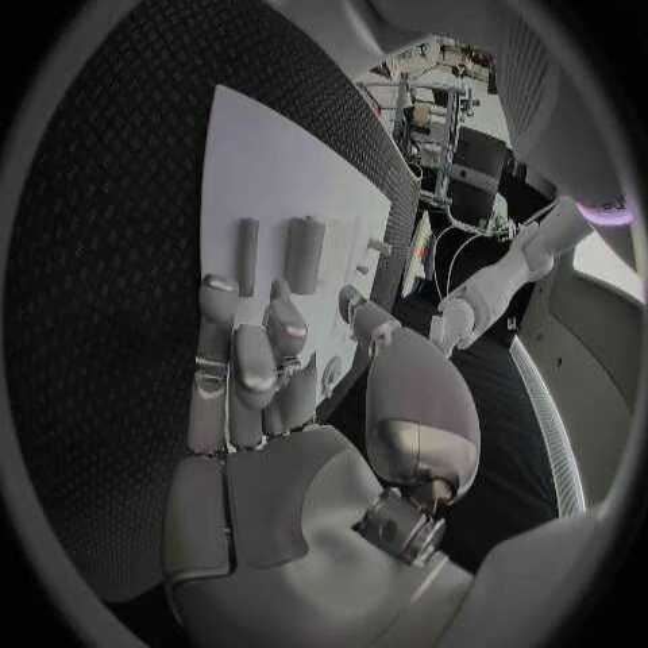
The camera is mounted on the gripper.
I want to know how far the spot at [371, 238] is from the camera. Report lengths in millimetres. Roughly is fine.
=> The spot at [371, 238] is at a depth of 316 millimeters.
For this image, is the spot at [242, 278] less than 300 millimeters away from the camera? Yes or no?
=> Yes.
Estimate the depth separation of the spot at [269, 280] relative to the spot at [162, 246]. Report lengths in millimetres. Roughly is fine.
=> The depth of the spot at [269, 280] minus the depth of the spot at [162, 246] comes out to 83 millimeters.
